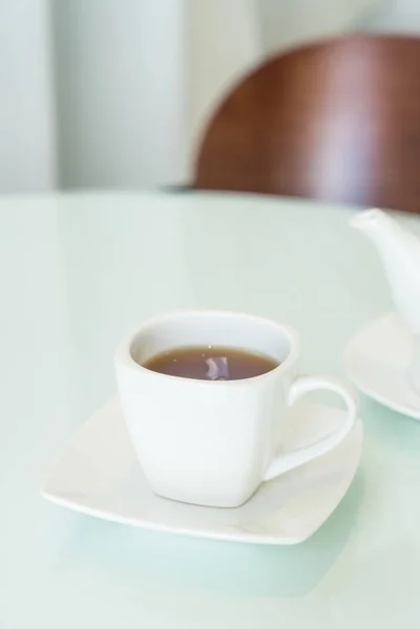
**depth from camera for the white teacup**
Approximately 22.5 inches

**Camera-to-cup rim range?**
Approximately 25.0 inches

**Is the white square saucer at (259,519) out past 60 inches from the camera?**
No

